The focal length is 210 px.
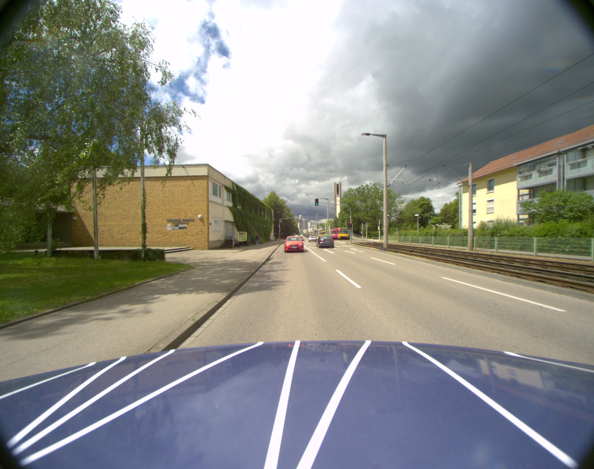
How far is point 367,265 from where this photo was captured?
10.3 meters

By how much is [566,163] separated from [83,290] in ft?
105

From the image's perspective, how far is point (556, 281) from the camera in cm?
721

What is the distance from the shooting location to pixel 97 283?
20.8 ft

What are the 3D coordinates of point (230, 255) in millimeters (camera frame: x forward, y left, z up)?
(16245, 5246, -1456)

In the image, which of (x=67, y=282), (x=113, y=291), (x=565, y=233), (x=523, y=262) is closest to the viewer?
(x=113, y=291)

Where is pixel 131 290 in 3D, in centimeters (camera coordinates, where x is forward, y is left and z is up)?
(583, 466, -149)

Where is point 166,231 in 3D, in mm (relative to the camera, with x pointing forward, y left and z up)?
(20219, 12734, 486)

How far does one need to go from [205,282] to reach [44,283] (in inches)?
179

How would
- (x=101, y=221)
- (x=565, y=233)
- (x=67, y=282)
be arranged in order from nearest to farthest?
(x=67, y=282)
(x=565, y=233)
(x=101, y=221)

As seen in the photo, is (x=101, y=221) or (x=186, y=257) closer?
(x=186, y=257)

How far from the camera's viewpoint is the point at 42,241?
6.06m

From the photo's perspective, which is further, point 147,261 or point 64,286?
point 147,261

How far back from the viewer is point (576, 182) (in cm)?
1804

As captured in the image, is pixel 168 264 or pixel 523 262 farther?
pixel 523 262

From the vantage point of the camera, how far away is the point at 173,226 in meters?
20.2

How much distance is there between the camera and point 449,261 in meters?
12.4

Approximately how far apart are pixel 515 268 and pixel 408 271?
15.7 ft

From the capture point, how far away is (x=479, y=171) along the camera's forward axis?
99.7ft

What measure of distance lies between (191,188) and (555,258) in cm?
2634

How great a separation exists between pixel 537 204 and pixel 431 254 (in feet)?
35.6

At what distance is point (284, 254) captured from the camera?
17.8 meters

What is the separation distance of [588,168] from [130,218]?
3957 cm
